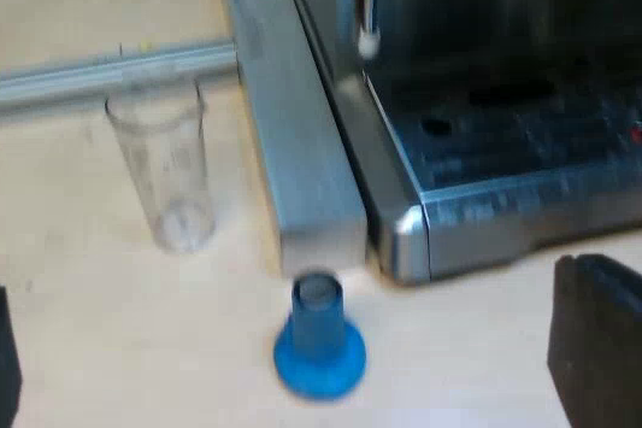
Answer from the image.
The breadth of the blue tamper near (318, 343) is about 1.8 in.
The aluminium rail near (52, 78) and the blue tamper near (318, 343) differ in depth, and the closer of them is the blue tamper.
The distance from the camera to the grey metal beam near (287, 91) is 19.3 in.
